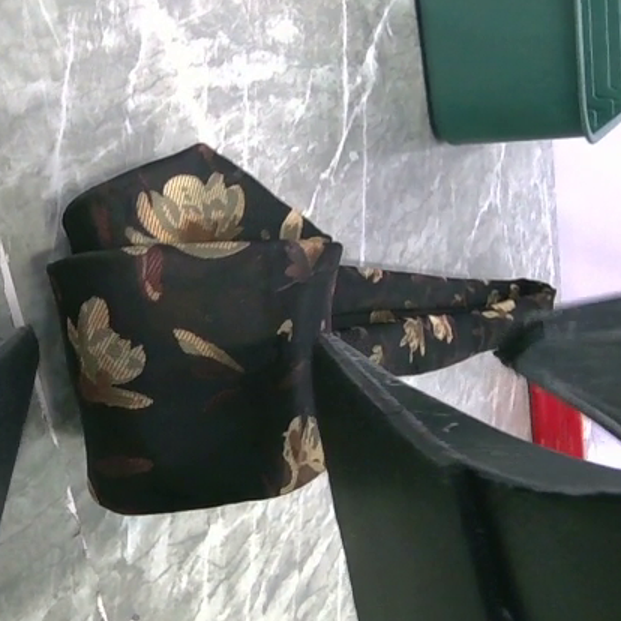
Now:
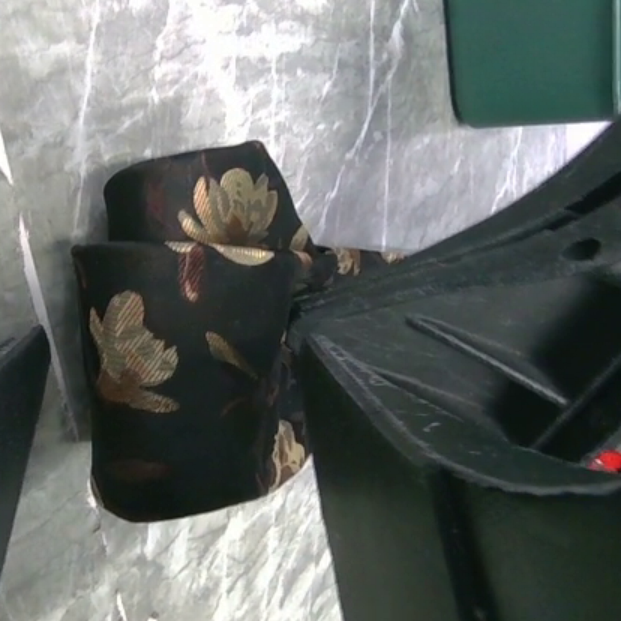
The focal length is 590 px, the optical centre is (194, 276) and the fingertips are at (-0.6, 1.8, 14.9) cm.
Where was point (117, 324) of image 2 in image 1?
[88, 329]
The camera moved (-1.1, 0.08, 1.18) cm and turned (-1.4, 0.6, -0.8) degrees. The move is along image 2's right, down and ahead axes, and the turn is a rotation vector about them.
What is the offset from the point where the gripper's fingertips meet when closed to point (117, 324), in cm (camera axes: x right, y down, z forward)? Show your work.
Match in image 1: (88, 329)
Lens distortion: small
Corrected for the turn = (88, 329) rotated by (1.4, -0.6, 0.8) degrees = (81, 313)
Disparity in x = 81 − 117 = -36 px
Pixels from centre = 81 − 194 = -113 px
Depth = (focal length × move right − pixels from centre × move ahead) ÷ disparity = (590 × (-1.1) − (-113) × 1.18) ÷ (-36) = (-649 − (-133.34)) ÷ (-36) = -515.66 ÷ (-36) = 14.3 cm
Right of the camera = (x − centre x) × depth ÷ focal length = (117 − 194) × 14.3 ÷ 590 = -1.9 cm
Down from the camera = (y − centre y) × depth ÷ focal length = (324 − 276) × 14.3 ÷ 590 = 1.2 cm
Offset = (right, down, depth) − fingertips = (-1.9, 1.2, 14.3) − (-0.6, 1.8, 14.9) = (-1.3, -0.6, -0.6) cm
Is that point where the fingertips would close? yes
